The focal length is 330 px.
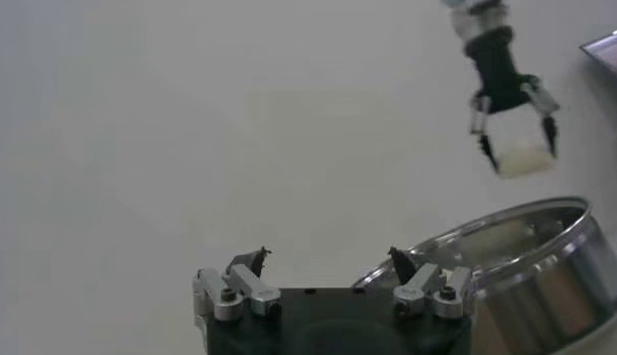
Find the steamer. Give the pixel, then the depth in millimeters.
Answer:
[552, 274], 261 millimeters

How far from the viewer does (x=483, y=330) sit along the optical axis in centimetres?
26.4

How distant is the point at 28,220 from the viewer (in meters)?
0.638

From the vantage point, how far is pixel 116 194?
66.9 cm

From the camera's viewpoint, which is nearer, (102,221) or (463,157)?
(102,221)

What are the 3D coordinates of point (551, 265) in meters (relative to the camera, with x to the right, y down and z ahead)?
(0.196, 0.071, 0.262)

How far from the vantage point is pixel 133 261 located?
2.150 ft

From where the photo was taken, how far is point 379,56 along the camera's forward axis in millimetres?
818

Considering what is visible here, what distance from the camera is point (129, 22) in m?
0.721

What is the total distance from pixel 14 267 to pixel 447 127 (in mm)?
964

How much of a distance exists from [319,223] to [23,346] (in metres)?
0.597

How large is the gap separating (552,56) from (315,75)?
2.337 feet

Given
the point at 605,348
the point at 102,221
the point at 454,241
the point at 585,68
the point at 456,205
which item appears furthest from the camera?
the point at 585,68

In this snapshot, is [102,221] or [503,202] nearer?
[102,221]

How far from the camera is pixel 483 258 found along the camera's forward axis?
1.568ft

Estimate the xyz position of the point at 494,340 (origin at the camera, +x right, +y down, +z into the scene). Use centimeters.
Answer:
(14.9, 13.0, 26.1)

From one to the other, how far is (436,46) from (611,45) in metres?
0.533

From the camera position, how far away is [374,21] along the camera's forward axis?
83.2cm
